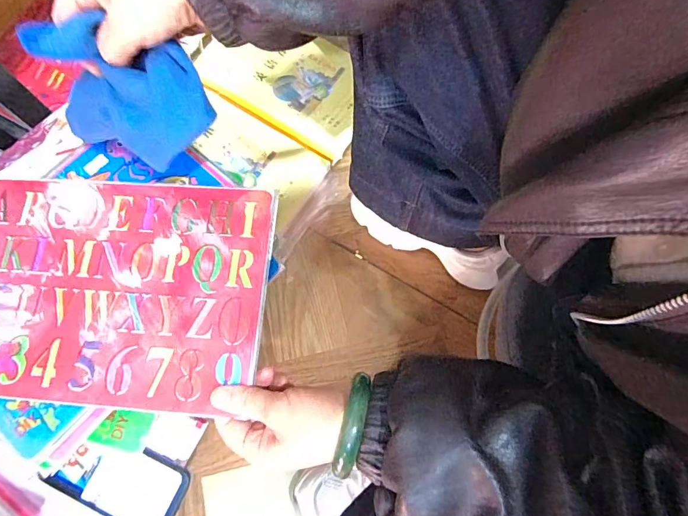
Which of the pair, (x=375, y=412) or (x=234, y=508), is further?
(x=234, y=508)

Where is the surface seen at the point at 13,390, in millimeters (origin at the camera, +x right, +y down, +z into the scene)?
(-262, 105, 335)

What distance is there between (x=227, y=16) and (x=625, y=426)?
0.342 metres

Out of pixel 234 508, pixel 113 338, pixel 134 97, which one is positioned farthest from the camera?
pixel 234 508

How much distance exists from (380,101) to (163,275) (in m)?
0.240

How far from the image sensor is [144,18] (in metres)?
0.275

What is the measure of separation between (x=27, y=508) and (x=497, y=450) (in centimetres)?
51.9

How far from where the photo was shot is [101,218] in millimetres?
375

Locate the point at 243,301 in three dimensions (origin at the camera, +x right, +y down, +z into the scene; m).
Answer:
(-0.083, 0.036, 0.350)

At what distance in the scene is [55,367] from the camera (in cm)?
34.0

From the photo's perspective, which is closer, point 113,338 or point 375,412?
point 375,412

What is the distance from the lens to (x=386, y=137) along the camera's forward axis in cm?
42.2

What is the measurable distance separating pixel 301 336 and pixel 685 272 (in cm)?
52.0

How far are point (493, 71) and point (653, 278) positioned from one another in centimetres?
19.1

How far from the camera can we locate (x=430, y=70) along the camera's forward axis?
0.345 metres

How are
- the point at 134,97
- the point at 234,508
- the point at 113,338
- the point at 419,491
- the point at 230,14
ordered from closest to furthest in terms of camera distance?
the point at 419,491
the point at 230,14
the point at 134,97
the point at 113,338
the point at 234,508

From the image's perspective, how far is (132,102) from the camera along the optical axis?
31.3 centimetres

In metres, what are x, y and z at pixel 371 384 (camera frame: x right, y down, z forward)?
(0.019, 0.090, 0.305)

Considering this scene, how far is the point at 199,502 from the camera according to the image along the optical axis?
1.939 feet

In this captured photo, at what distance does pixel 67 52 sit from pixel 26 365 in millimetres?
242

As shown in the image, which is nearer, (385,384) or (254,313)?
(385,384)

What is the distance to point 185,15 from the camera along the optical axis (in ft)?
0.925

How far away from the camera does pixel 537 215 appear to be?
0.220 m
